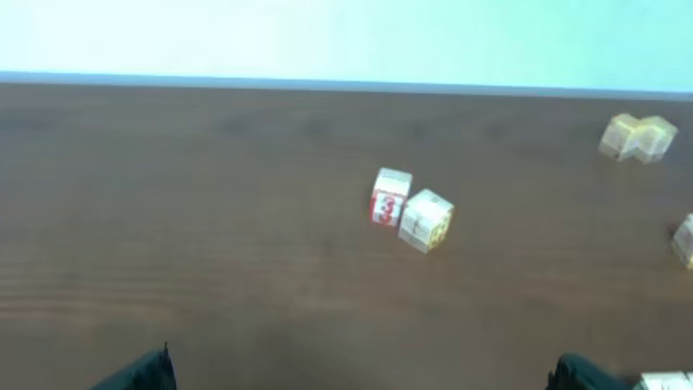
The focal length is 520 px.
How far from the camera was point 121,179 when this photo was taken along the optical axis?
47.0 centimetres

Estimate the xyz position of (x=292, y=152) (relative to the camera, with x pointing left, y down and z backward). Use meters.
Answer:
(0.054, -0.042, -0.522)

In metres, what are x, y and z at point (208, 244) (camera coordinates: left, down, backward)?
(0.110, 0.040, -0.418)

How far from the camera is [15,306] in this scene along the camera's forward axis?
36.0 centimetres

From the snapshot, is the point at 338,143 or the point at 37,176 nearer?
the point at 37,176

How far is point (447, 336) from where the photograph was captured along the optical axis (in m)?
0.366

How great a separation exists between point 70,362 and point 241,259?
13.4 cm

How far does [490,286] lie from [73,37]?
1.664ft

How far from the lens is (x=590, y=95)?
66.9 cm

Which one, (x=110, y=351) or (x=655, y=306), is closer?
(x=110, y=351)

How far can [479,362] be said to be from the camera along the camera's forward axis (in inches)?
13.83

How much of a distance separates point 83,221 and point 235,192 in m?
0.125

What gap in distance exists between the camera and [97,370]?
32.8 cm

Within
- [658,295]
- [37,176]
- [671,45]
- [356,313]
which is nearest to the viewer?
[356,313]

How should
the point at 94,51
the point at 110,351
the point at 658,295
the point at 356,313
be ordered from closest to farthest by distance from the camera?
the point at 110,351 < the point at 356,313 < the point at 658,295 < the point at 94,51

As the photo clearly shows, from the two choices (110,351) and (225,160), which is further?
(225,160)

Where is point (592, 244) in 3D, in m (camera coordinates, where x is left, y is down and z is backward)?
(-0.219, 0.044, -0.450)

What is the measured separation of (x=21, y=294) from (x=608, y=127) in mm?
578

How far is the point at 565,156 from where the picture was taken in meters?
0.555

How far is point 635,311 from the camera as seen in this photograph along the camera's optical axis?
0.394 metres

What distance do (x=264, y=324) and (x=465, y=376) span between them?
14.3cm

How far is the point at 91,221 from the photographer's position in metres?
0.429

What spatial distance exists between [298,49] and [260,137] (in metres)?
0.131
